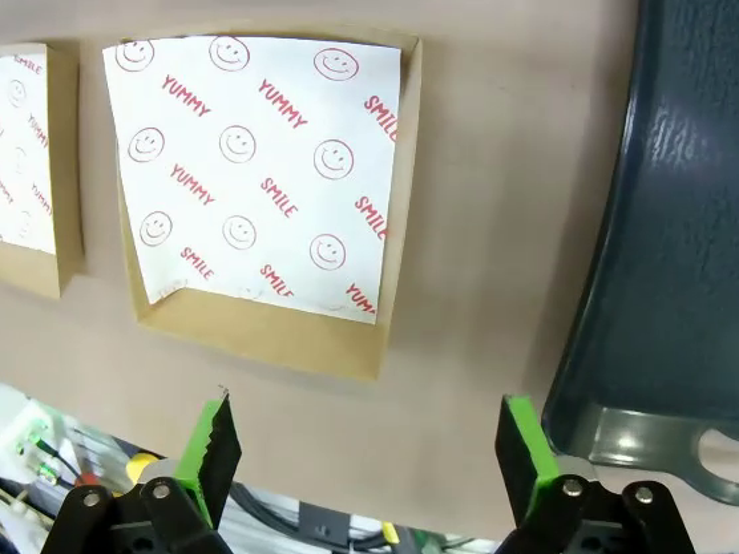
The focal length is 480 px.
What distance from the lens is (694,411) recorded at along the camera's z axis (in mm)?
210

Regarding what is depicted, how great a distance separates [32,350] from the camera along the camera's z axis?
0.311 meters

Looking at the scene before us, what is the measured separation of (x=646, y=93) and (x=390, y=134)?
10.9cm

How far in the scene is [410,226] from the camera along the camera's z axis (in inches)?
8.34

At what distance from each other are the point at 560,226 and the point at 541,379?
79mm

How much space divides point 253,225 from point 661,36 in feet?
0.661

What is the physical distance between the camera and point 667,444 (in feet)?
0.681

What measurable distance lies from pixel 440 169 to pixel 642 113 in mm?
89

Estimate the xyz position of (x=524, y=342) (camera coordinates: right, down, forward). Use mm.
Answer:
(74, 31, 222)

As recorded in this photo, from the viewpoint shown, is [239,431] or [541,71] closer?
[541,71]

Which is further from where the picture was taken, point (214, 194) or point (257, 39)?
point (214, 194)

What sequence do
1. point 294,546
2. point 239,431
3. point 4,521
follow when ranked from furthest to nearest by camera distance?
point 4,521, point 294,546, point 239,431

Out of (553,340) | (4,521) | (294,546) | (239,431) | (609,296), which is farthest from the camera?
(4,521)

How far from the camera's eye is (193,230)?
23.4 centimetres

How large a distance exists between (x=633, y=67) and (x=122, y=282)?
278mm

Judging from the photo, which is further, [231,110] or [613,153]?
[231,110]

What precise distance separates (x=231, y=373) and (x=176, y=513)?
187mm

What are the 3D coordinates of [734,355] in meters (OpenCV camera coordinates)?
(0.186, 0.040, 0.194)

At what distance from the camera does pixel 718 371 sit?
199 millimetres

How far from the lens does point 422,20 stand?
17.6cm

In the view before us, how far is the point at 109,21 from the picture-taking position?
0.653 ft

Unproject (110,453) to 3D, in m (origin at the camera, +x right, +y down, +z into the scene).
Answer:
(-0.344, 0.237, 0.552)

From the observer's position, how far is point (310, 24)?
185 mm
